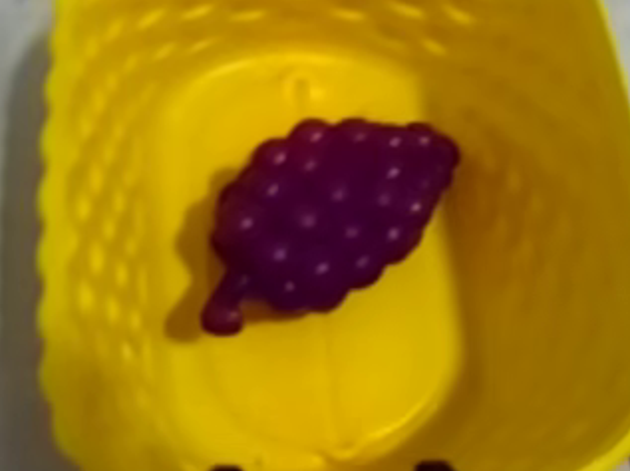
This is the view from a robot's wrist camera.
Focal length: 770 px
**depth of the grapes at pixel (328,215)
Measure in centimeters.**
That's 27.9 centimeters.

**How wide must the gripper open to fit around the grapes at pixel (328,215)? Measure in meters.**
It's about 0.071 meters across.

